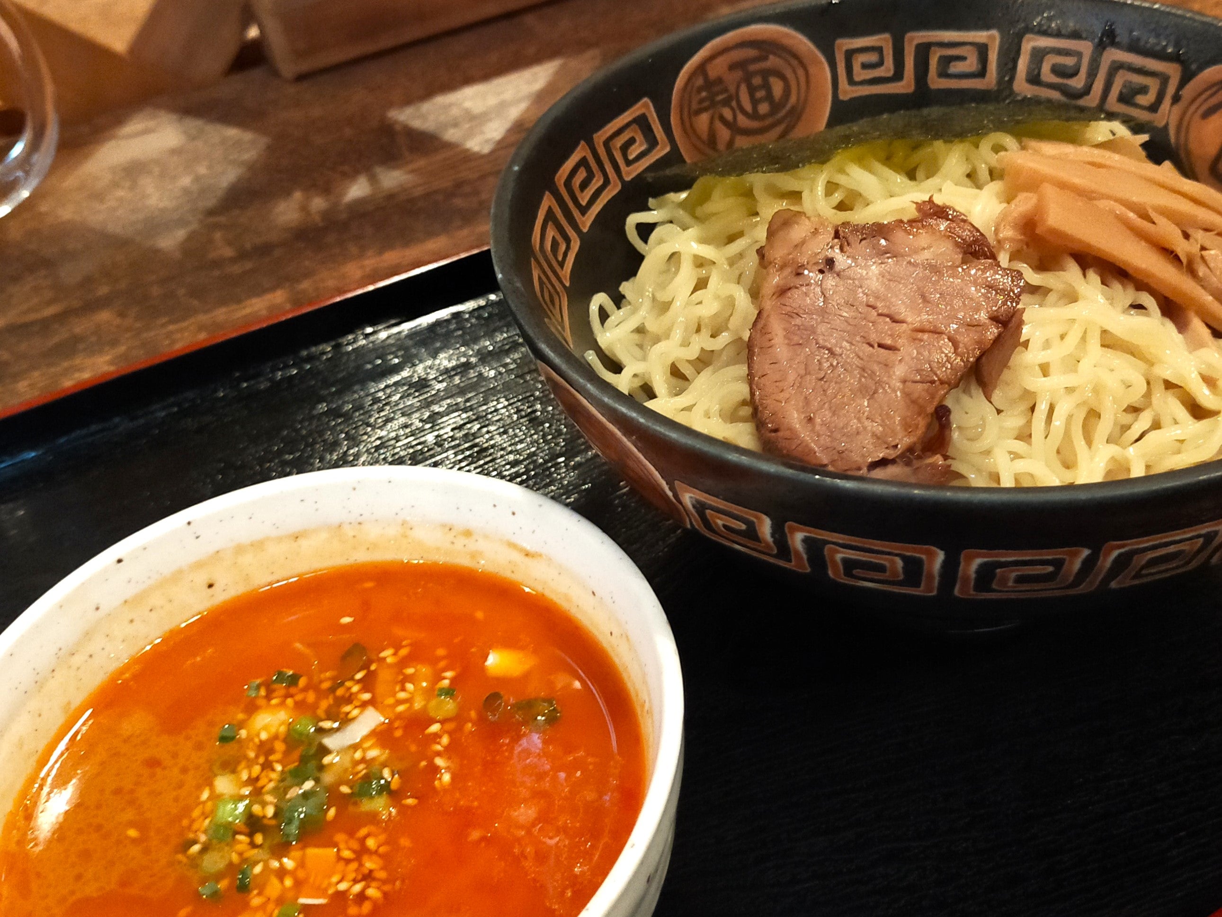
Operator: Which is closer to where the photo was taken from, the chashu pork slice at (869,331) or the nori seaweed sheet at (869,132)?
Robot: chashu pork slice
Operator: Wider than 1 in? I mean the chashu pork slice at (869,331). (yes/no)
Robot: Yes
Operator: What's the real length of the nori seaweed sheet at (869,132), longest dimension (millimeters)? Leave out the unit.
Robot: 116
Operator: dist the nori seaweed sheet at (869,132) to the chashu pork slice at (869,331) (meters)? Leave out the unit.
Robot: 0.084
